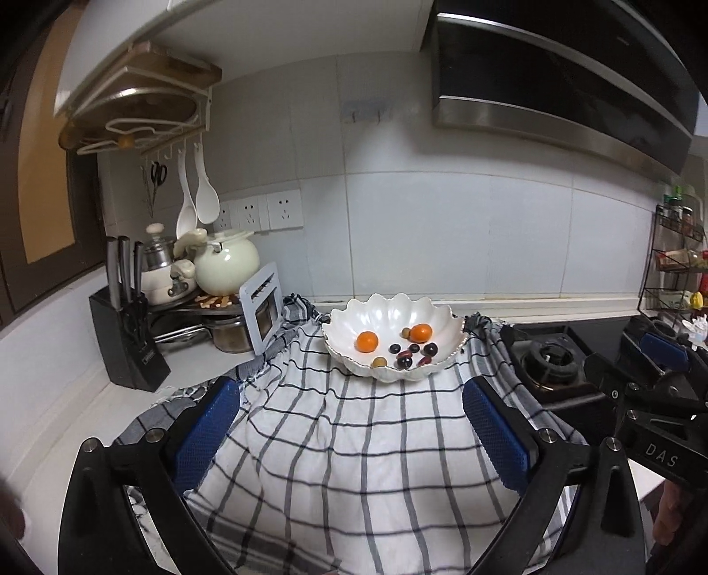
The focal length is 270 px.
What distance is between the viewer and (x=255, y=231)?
64.2cm

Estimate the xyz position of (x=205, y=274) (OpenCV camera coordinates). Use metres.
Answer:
(-0.308, -0.055, 0.515)

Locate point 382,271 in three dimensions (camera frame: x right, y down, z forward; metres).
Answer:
(0.078, -0.068, 0.652)

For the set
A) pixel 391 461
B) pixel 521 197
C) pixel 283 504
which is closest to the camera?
pixel 283 504

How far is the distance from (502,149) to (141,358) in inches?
35.89

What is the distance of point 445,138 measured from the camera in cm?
49.7

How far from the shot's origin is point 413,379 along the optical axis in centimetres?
43.3

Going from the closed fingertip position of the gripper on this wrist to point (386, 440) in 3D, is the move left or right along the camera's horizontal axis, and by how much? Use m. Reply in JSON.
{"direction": "right", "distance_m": 0.052}

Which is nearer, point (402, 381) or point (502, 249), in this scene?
point (402, 381)

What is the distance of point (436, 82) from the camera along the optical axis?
0.360 metres

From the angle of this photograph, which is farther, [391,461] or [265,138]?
[265,138]

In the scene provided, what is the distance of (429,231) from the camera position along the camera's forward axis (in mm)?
595

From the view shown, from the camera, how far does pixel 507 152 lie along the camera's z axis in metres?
0.485

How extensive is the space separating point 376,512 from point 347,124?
69.3 cm

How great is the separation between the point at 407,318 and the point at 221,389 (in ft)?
1.859

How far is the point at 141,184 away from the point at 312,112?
0.480 metres

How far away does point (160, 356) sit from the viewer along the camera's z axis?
1.613 feet

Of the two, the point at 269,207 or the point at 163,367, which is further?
the point at 269,207

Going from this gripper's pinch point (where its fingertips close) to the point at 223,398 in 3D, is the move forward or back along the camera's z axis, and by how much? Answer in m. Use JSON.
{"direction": "back", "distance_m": 0.038}

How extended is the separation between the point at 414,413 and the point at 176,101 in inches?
26.90

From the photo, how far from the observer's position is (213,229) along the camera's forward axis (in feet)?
2.109

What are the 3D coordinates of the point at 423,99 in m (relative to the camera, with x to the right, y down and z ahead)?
(0.160, -0.441, 0.464)

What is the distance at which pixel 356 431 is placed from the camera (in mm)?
374

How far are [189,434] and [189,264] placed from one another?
46.3 centimetres

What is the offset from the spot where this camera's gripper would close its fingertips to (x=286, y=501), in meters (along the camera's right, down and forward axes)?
(-0.079, 0.217, 0.134)

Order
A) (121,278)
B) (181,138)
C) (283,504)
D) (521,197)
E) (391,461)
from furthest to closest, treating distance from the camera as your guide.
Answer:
(521,197) > (181,138) > (121,278) > (391,461) > (283,504)

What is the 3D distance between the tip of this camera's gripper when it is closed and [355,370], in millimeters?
326
